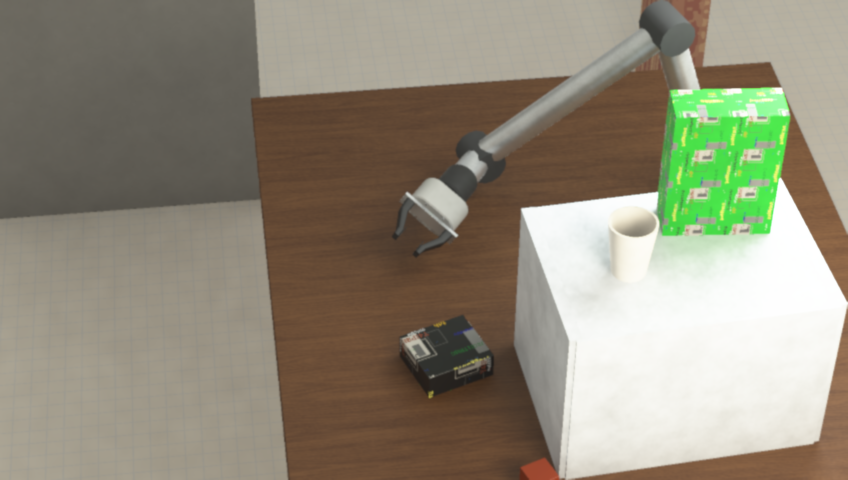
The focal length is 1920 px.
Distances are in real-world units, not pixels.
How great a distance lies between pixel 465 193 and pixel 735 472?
62.5 cm

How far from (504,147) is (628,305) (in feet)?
1.850

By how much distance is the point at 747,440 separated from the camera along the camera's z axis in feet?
8.760

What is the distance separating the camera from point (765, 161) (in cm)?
255.3

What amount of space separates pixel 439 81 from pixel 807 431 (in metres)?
1.963

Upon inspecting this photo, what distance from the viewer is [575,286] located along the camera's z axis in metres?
2.555

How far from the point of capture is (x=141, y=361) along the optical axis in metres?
3.766

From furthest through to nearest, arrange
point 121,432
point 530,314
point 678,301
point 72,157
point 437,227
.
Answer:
1. point 72,157
2. point 121,432
3. point 437,227
4. point 530,314
5. point 678,301

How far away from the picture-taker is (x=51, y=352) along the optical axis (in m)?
3.783

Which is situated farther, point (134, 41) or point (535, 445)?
point (134, 41)

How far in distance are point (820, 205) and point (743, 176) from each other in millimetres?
571

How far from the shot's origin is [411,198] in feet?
9.592

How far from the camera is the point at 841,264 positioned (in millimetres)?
2990

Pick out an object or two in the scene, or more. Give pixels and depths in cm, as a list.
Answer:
- box [721, 161]: 255.0 cm

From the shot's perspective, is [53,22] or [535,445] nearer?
[535,445]

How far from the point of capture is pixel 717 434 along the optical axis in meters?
2.649

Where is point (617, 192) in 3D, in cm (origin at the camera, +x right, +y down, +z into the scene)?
(31.5, -7.7, 311.8)

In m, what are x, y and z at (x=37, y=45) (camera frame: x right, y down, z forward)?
(-0.768, -0.386, 3.806)
